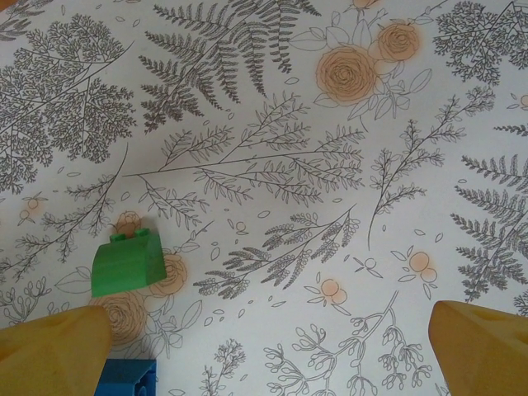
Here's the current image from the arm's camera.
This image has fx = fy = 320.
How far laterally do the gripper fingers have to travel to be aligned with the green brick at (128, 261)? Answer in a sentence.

Lining my fingers up with the green brick at (128, 261) takes a sideways move of 7.8 centimetres to the left.

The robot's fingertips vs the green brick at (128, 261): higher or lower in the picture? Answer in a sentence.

The robot's fingertips are lower in the picture.

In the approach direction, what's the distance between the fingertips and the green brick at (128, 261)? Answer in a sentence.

The axial distance from the jaws to the green brick at (128, 261) is 8.0 centimetres.

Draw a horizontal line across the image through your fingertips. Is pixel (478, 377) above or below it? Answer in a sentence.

In the image, pixel (478, 377) is below the fingertips.

